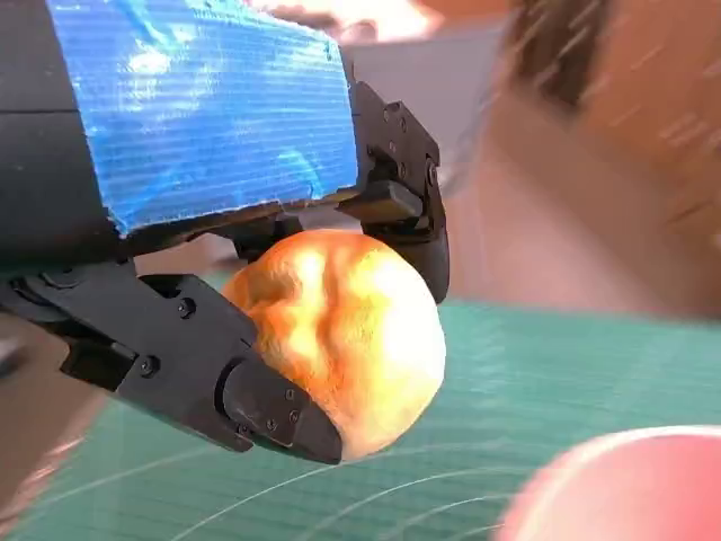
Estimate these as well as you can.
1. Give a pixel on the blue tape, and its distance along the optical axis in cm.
(204, 102), 6 centimetres
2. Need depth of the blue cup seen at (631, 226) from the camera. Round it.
Not in this picture
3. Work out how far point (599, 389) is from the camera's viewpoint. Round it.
30 centimetres
